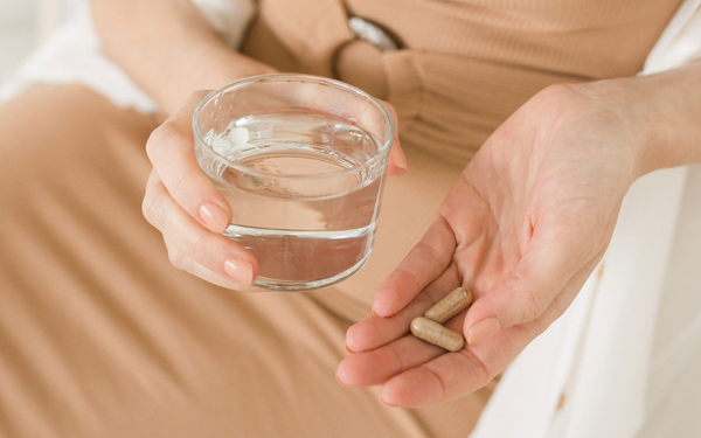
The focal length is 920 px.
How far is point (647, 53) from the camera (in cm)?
47.1
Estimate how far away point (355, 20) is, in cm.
47.9
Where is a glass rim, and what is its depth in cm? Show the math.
Pixel: (303, 81)
Opposite edges: (193, 113), (394, 130)
Span in pixels = √((394 − 193)² + (130 − 113)²) = 202 px
Physical span ≈ 7.9 cm
Depth = focal length × physical span / span in pixels = 920 × 7.9 / 202 = 36.0 cm
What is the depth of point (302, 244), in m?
0.335
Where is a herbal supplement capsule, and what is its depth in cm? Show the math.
Pixel: (436, 334)
Opposite edges: (411, 322), (463, 345)
Span in pixels = √((463 − 411)² + (345 − 322)²) = 57 px
Physical span ≈ 2.1 cm
Depth = focal length × physical span / span in pixels = 920 × 2.1 / 57 = 33.9 cm
